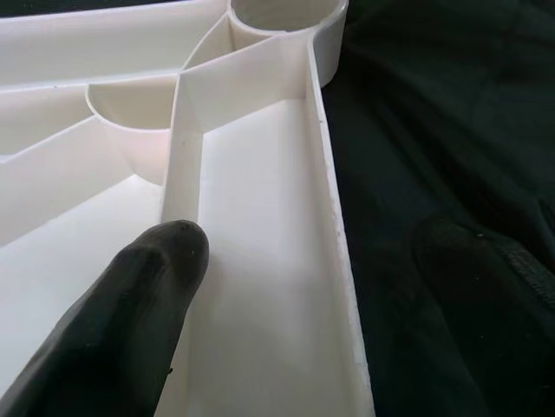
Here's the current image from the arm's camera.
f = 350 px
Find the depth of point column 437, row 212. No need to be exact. That's 0.15 metres.
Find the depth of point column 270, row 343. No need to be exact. That's 0.12 metres.
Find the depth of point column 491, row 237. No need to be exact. That's 0.08 metres.
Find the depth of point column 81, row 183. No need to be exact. That's 0.16 metres.
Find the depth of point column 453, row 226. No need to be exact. That's 0.09 metres.
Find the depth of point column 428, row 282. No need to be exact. That's 0.09 metres.
